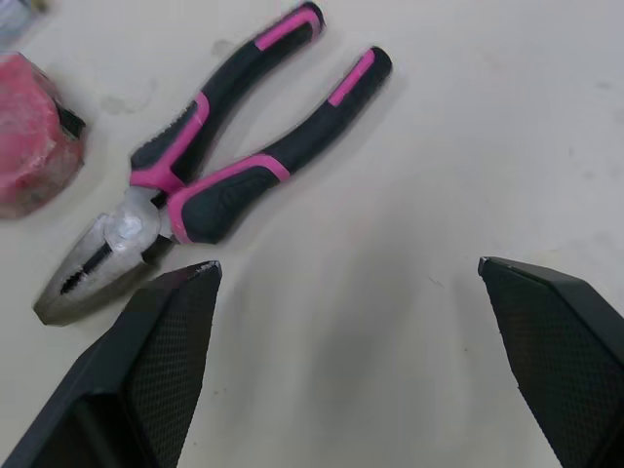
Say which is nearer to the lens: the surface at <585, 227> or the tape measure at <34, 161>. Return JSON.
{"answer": "surface at <585, 227>"}
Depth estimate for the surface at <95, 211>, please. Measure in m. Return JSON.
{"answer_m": 0.149}
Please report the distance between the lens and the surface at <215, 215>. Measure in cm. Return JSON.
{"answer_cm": 13.2}
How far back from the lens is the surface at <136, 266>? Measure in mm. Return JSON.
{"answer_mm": 131}
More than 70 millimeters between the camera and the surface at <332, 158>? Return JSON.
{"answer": true}
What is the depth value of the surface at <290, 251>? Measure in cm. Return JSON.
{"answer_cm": 13.0}
